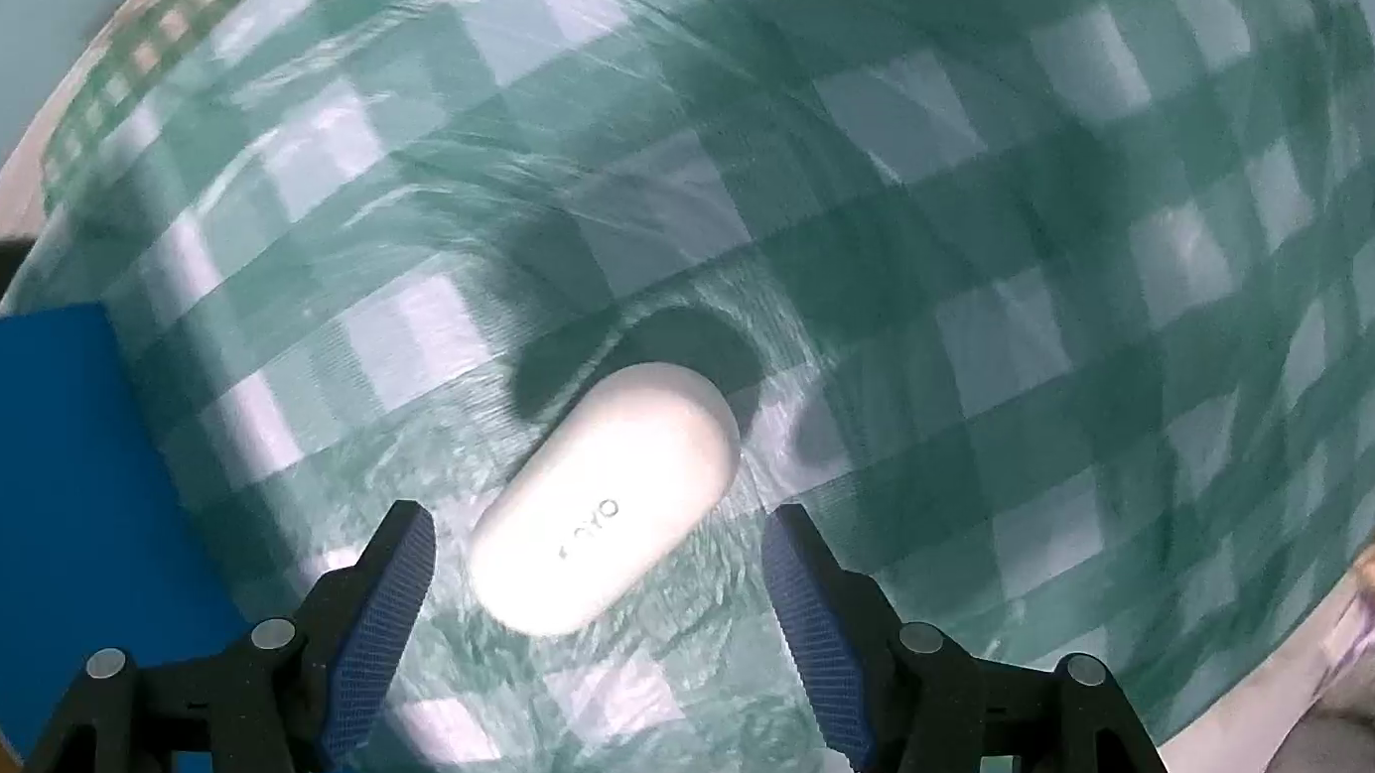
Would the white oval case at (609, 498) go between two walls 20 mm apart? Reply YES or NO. NO.
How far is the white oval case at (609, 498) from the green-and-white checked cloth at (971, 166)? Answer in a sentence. distance from the white oval case at (609, 498) to the green-and-white checked cloth at (971, 166) is roughly 11.1 cm
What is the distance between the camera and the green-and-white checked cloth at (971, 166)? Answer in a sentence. The green-and-white checked cloth at (971, 166) sits 11.8 cm from the camera.
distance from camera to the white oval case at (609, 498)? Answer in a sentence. Looking through the camera, the white oval case at (609, 498) is about 11.9 cm away.
